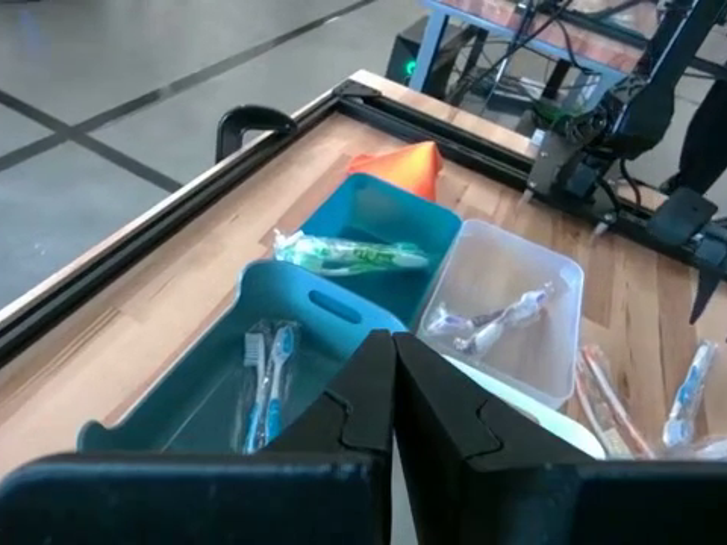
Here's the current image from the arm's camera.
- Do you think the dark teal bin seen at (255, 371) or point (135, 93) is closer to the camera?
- the dark teal bin seen at (255, 371)
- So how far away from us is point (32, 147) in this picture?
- 182.7 cm
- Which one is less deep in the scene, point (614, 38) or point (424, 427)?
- point (424, 427)
